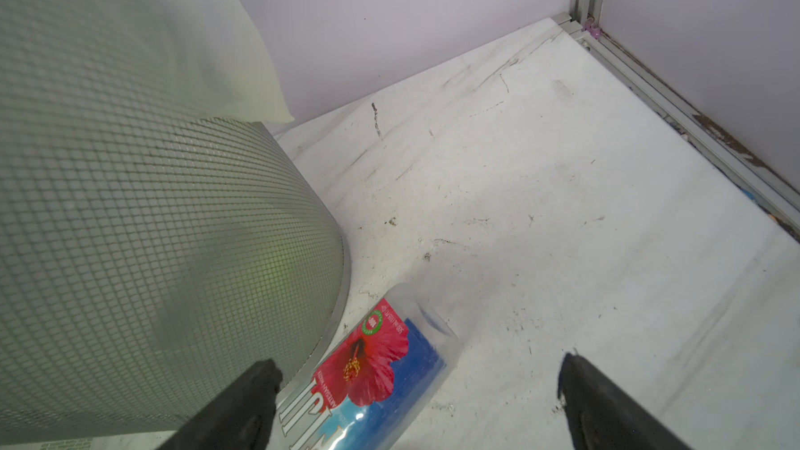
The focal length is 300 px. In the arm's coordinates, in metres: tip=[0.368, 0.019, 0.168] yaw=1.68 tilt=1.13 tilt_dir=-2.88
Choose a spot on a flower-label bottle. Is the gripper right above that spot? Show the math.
Flower-label bottle: pixel (376, 373)
Spot straight below the gripper: (483, 415)
Error right in the image ≈ -0.054 m
Error up in the image ≈ 0.016 m
Image right, in the arm's axes = (cos(yaw), sin(yaw)) = (cos(1.68), sin(1.68)) = (-0.109, 0.994)
Image up, in the arm's axes = (-sin(yaw), cos(yaw)) = (-0.994, -0.109)
Move = error right · image right + error up · image up = -0.054 · (-0.109, 0.994) + 0.016 · (-0.994, -0.109) = (-0.010, -0.055) m
Goal = tip + move = (0.368, 0.019) + (-0.010, -0.055) = (0.358, -0.036) m
Length of the move = √((-0.010)² + (-0.055)²) = 0.056 m
Lined up (within 0.02 m)? 0.056 ≥ 0.02, so no
